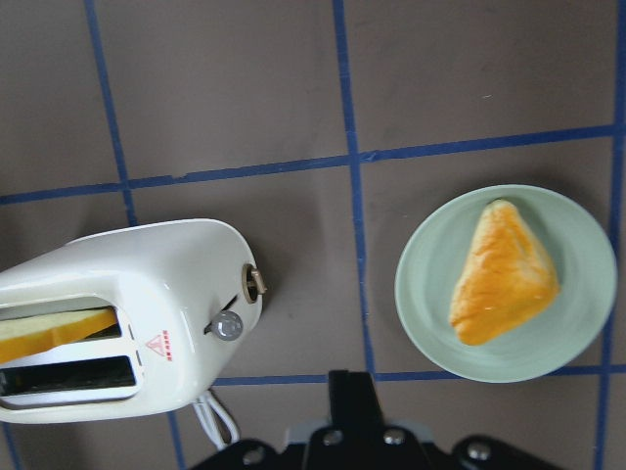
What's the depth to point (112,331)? 35.1 cm.
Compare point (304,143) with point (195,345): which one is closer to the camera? Point (195,345).
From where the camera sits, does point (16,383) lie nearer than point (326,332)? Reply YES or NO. YES.
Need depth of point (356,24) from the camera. 41.1 cm.
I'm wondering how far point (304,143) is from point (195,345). 21.8 cm.
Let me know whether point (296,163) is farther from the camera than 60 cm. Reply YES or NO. NO.
